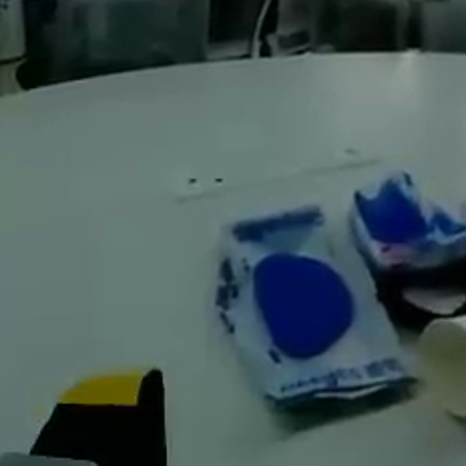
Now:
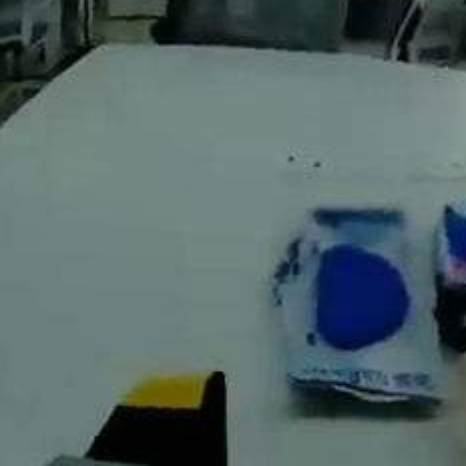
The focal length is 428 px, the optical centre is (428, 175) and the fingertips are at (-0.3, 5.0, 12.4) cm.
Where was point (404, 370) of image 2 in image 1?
[371, 359]
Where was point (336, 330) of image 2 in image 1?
[294, 341]
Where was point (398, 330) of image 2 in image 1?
[351, 324]
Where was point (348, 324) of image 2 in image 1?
[303, 332]
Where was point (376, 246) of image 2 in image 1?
[303, 248]
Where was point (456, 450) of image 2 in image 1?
[438, 420]
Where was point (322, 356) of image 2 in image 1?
[292, 370]
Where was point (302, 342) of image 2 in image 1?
[267, 361]
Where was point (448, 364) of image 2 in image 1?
[409, 343]
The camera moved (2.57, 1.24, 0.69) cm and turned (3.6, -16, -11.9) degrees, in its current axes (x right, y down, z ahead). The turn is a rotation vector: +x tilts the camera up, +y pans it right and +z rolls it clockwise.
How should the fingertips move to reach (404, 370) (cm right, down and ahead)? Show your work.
In image 1: (371, 359)
Lens distortion: too large to triangulate
Depth ≈ 27.3 cm
Right of the camera ≈ -1.6 cm
Down from the camera ≈ 13.4 cm
Offset = (right, down, depth) - fingertips = (-1.6, 13.4, 27.3) - (-0.3, 5.0, 12.4) = (-1.3, 8.4, 14.9) cm
Is that point where the fingertips would close? no
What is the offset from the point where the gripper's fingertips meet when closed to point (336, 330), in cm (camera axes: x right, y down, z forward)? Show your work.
In image 1: (294, 341)
Lens distortion: too large to triangulate
Depth ≈ 29.3 cm
Right of the camera ≈ -6.7 cm
Down from the camera ≈ 11.3 cm
Offset = (right, down, depth) - fingertips = (-6.7, 11.3, 29.3) - (-0.3, 5.0, 12.4) = (-6.4, 6.3, 16.9) cm
Is that point where the fingertips would close? no
